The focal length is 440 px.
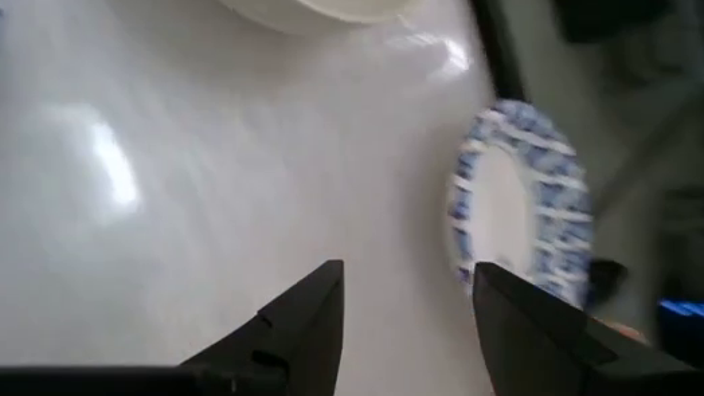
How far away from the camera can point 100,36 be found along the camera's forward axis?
22.1 cm

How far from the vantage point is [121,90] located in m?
0.22

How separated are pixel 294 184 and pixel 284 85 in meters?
0.07

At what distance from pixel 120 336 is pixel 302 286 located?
16.4cm

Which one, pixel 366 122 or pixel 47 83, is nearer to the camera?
pixel 47 83

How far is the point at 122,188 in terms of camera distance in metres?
0.22

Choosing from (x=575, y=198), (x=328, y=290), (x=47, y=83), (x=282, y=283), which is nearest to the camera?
(x=328, y=290)

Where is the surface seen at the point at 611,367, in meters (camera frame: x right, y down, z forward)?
(0.035, 0.023, 0.057)

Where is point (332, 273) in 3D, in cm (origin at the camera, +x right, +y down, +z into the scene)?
(-0.4, 1.6, 9.4)

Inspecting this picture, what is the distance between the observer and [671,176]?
2.30 m

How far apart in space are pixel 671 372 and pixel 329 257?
0.25 metres

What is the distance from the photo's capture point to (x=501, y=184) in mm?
391

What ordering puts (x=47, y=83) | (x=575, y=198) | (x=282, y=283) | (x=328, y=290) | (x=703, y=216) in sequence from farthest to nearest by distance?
(x=703, y=216) → (x=575, y=198) → (x=282, y=283) → (x=47, y=83) → (x=328, y=290)

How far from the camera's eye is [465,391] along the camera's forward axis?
1.154 ft

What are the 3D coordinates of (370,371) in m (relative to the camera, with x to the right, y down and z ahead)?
(0.013, 0.119, 0.295)

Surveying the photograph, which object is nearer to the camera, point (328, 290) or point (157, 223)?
point (328, 290)

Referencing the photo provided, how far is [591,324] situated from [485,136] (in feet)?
0.96

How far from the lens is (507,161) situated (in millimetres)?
385

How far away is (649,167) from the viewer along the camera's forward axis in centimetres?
226.0

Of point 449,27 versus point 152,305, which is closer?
point 152,305

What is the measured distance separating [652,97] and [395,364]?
8.020ft

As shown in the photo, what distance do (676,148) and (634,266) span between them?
731mm

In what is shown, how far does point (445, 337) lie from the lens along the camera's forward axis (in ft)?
1.14
